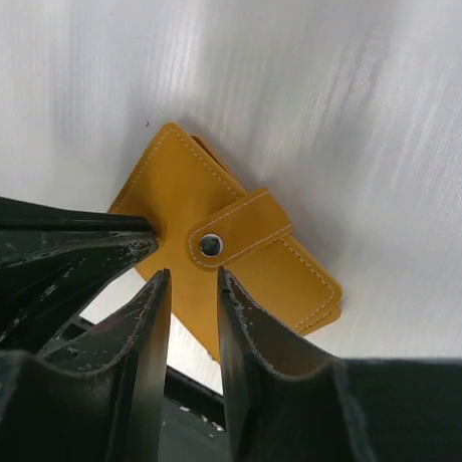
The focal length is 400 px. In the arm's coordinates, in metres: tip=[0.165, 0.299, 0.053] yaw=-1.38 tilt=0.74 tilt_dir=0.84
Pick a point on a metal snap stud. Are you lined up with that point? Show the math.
Metal snap stud: pixel (211, 245)
Spot straight below the gripper: (213, 263)
Offset right in the image ~ -0.003 m
Offset up in the image ~ 0.007 m
Image right, in the arm's axes = (cos(yaw), sin(yaw)) = (cos(-1.38), sin(-1.38)) = (0.190, -0.982)
Image up, in the arm's axes = (-sin(yaw), cos(yaw)) = (0.982, 0.190)
Move = offset right * image right + offset up * image up = -0.003 * (0.190, -0.982) + 0.007 * (0.982, 0.190) = (0.006, 0.004) m
New position = tip + move = (0.165, 0.299) + (0.006, 0.004) = (0.171, 0.303) m
Distance to move = sqrt(0.006**2 + 0.004**2) = 0.007 m
Lined up (within 0.02 m)? 0.007 < 0.02, so yes
